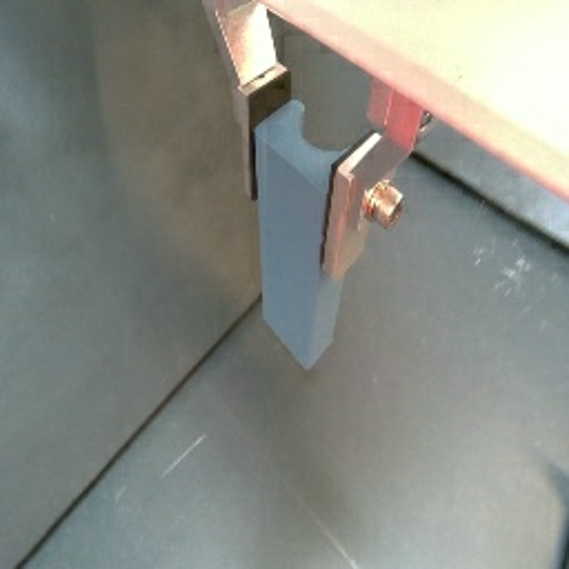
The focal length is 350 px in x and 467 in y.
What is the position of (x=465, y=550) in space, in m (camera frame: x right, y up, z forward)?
(0.101, -0.106, 0.186)

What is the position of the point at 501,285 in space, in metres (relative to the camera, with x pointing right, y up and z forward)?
(0.174, 0.001, 0.268)

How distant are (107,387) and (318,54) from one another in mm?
237

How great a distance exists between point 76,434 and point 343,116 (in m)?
0.256

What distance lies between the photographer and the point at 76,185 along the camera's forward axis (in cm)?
18.5

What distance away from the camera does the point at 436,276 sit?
0.889ft

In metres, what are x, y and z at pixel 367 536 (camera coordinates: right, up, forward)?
(0.049, -0.102, 0.188)

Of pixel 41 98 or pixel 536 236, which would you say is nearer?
pixel 41 98

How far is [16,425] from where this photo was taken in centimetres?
17.2

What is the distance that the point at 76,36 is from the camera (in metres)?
0.184

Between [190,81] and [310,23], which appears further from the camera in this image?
[190,81]

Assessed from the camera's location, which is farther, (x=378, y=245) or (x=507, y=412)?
(x=378, y=245)

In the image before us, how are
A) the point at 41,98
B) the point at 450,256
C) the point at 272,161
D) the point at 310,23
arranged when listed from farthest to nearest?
the point at 450,256 → the point at 41,98 → the point at 272,161 → the point at 310,23

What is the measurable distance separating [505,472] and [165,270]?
0.223 meters

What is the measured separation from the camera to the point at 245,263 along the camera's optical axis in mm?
244

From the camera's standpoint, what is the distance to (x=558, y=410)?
0.729 ft

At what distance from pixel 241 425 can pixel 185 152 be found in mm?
133

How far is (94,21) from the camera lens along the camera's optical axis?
0.619 feet

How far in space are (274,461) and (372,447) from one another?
0.059 metres

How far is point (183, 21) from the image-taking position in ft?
0.709

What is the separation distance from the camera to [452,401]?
0.224m

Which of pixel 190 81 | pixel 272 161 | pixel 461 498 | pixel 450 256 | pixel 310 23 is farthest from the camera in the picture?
pixel 450 256
